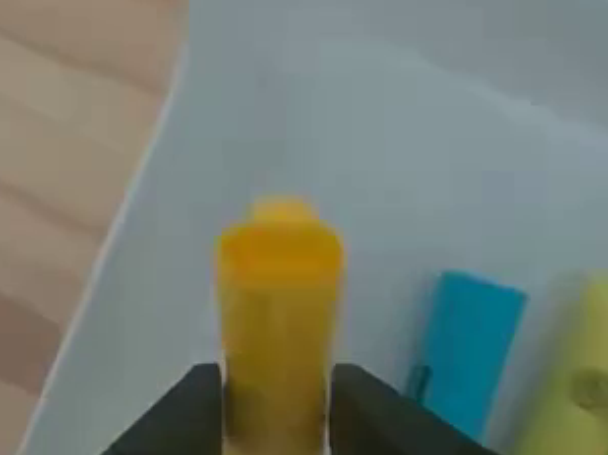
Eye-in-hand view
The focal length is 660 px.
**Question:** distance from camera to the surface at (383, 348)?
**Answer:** It's roughly 16.5 centimeters from the lens.

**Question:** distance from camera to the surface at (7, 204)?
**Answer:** It's roughly 16.5 centimeters from the lens.

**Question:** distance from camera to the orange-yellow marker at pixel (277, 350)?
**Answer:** It's roughly 9.5 centimeters from the lens.

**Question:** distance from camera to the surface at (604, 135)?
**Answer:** It's roughly 17.0 centimeters from the lens.

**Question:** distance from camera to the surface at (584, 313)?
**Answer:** It's roughly 15.6 centimeters from the lens.

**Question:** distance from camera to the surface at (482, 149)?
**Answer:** It's roughly 16.9 centimeters from the lens.

